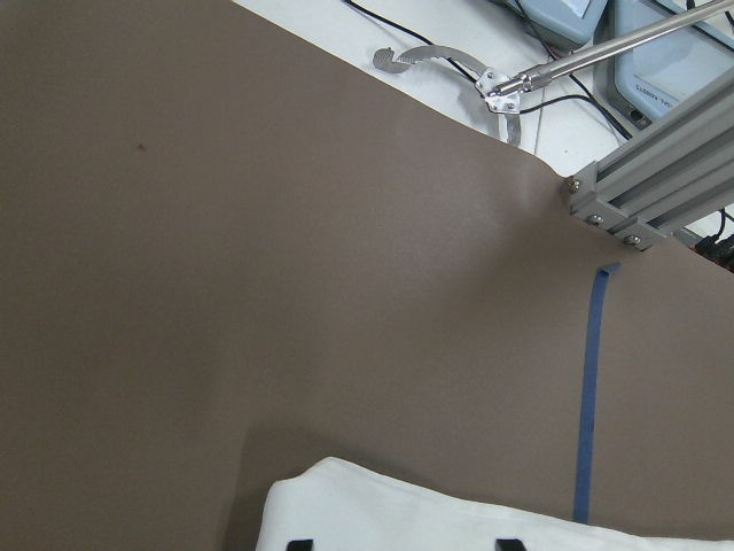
* **distance camera to the spot at pixel column 655, row 180:** 31.3 centimeters
* **the spot at pixel column 280, row 313 to the spot at pixel column 57, row 98 dist:** 14.6 centimeters
* **Distance (the spot at pixel column 517, row 265, the spot at pixel column 314, row 363):** 14.5 centimeters
* **the spot at pixel column 57, row 98/the spot at pixel column 688, row 521 closer to camera:** the spot at pixel column 57, row 98
* **range to the spot at pixel column 73, row 185:** 24.0 centimeters
* **depth reading for the spot at pixel column 280, row 313:** 25.6 centimeters
